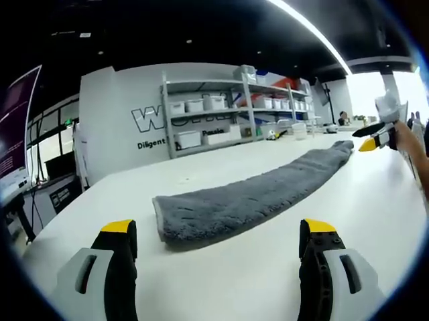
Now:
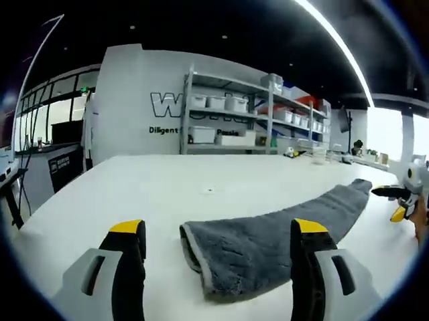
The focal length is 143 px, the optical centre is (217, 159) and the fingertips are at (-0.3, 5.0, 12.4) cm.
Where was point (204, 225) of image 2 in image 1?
[170, 197]
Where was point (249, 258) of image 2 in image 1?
[199, 213]
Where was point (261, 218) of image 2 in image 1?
[220, 186]
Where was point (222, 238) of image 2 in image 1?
[180, 202]
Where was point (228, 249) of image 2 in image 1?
[182, 208]
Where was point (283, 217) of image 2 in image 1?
[242, 183]
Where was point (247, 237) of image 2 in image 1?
[203, 200]
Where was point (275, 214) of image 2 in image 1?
[236, 183]
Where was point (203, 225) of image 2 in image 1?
[168, 197]
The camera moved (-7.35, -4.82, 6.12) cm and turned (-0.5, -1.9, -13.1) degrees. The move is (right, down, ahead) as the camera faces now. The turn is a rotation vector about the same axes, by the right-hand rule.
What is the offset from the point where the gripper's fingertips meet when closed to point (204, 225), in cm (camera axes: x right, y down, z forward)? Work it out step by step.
Match in image 1: (170, 197)
Lens distortion: too large to triangulate
Depth by eye ≈ 18.9 cm
Right of the camera ≈ -1.8 cm
Down from the camera ≈ 9.5 cm
Offset = (right, down, depth) - fingertips = (-1.8, 9.5, 18.9) - (-0.3, 5.0, 12.4) = (-1.5, 4.5, 6.5) cm
If I closed now, would that point be between the fingertips? no
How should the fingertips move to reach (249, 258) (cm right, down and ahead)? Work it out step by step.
Match in image 1: (199, 213)
Lens distortion: too large to triangulate
Depth by eye ≈ 13.5 cm
Right of the camera ≈ 3.7 cm
Down from the camera ≈ 11.6 cm
Offset = (right, down, depth) - fingertips = (3.7, 11.6, 13.5) - (-0.3, 5.0, 12.4) = (4.0, 6.6, 1.1) cm
If I closed now, would that point be between the fingertips? no
